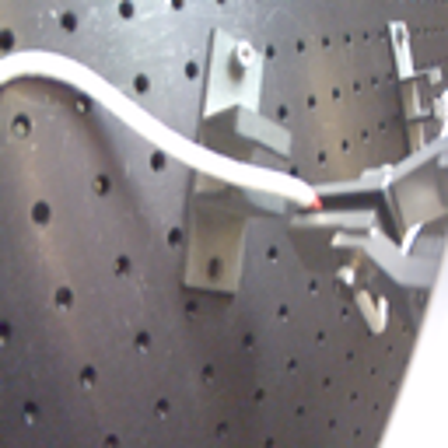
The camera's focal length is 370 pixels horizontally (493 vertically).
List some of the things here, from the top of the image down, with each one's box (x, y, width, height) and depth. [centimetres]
1. gray metal bracket: [388, 21, 53, 133]; 27.3 cm
2. gray metal bracket: [186, 28, 104, 266]; 13.4 cm
3. metal screw: [234, 42, 22, 28]; 16.3 cm

